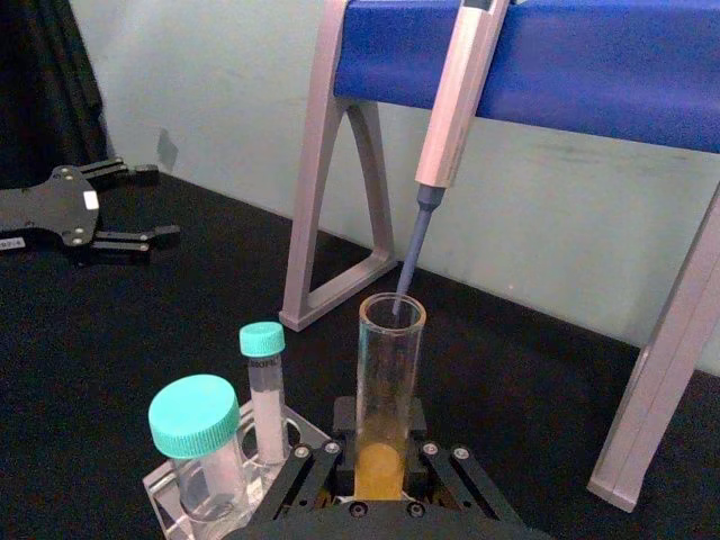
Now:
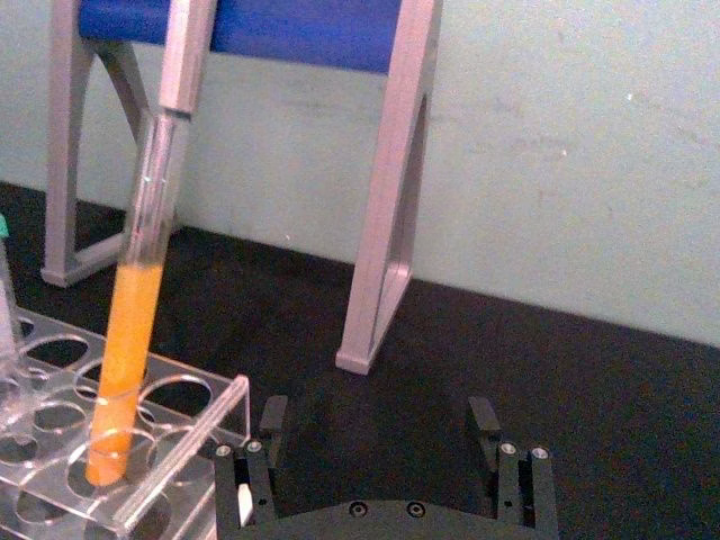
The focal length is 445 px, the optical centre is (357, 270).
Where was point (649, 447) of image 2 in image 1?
out of view
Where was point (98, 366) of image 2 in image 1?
hidden
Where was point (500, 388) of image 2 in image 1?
out of view
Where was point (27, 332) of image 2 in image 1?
[291, 428]
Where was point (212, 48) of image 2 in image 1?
[475, 116]
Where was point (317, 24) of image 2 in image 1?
[620, 90]
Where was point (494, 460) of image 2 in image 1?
on the gripper
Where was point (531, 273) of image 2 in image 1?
out of view
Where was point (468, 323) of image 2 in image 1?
out of view
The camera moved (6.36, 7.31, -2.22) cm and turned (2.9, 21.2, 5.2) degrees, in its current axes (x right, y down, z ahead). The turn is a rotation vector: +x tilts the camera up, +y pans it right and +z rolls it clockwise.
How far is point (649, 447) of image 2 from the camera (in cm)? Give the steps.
Same point in image 1: out of view, so can't triangulate
Depth ≈ 29.3 cm
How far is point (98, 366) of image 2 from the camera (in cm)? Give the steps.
Same point in image 1: hidden, so can't triangulate
Depth ≈ 29.6 cm
